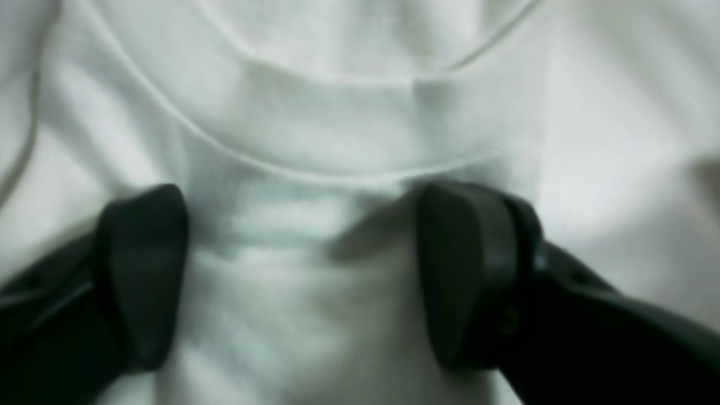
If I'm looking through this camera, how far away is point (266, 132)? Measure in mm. ~110 mm
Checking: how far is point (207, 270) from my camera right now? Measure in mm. ~108 mm
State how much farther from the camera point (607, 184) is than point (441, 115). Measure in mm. ~28 mm
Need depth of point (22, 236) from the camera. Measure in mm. ~98 mm
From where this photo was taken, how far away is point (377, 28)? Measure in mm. ~121 mm
